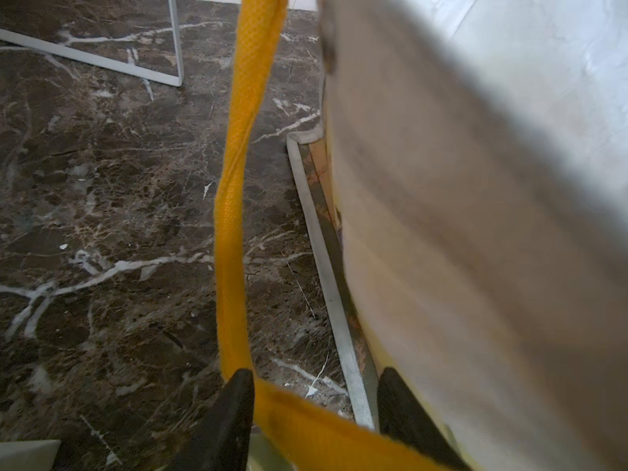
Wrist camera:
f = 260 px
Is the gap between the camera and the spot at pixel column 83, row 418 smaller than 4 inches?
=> No
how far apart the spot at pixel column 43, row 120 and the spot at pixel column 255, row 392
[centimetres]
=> 27.0 centimetres
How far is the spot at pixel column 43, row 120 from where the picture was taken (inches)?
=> 8.4 inches
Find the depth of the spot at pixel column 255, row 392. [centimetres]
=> 9.9 centimetres
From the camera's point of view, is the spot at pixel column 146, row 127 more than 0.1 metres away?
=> Yes
